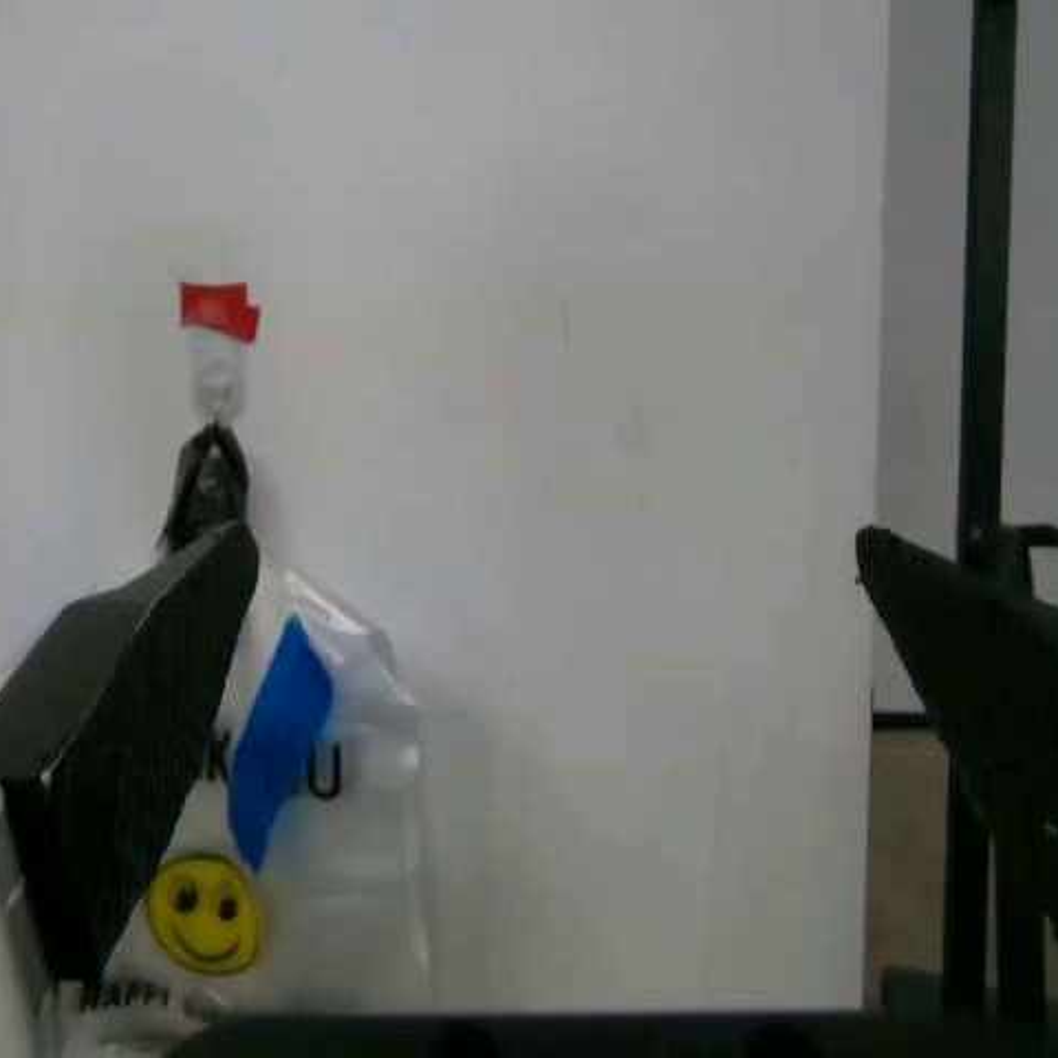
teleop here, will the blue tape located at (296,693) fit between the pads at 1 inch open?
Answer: No
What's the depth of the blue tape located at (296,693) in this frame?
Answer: I'd estimate 18.7 inches.
